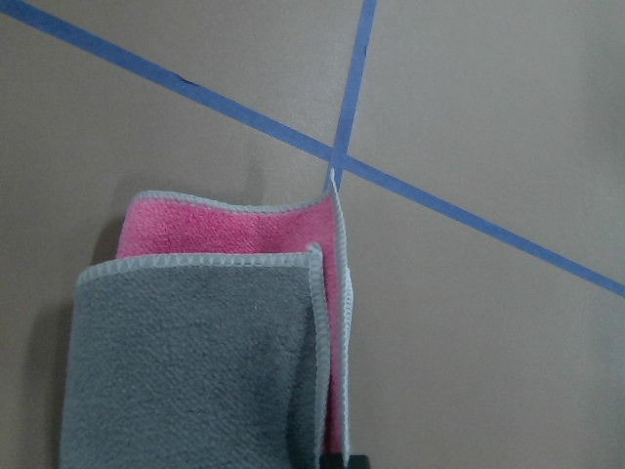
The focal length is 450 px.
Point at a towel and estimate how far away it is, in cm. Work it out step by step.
Location: (198, 363)
Opposite edges: (68, 357), (329, 357)
Apparent size = 329 − 68 = 261 px
Physical size ≈ 10.4 cm
Distance = focal length × physical size / apparent size = 450 × 10.4 / 261 = 17.9 cm
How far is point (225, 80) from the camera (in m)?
0.253
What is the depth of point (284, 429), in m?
0.176
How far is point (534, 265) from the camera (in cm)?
33.9
